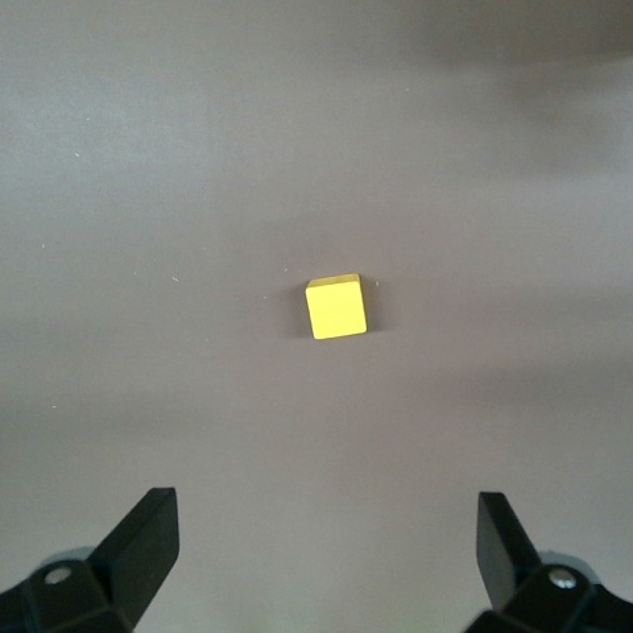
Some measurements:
Jaw opening for the yellow block in mm? A rough figure will do. Tell me briefly. My estimate is 49 mm.
Can you tell how far the yellow block is from the camera in mm? A rough figure will do. Tell me briefly. Approximately 464 mm.
